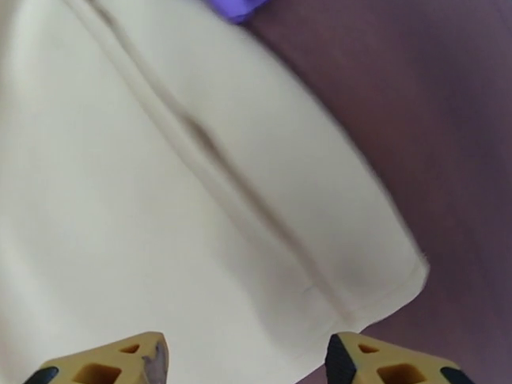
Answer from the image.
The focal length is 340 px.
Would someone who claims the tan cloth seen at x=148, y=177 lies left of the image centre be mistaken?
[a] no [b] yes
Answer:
a
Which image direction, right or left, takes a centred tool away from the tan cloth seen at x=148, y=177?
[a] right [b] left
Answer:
a
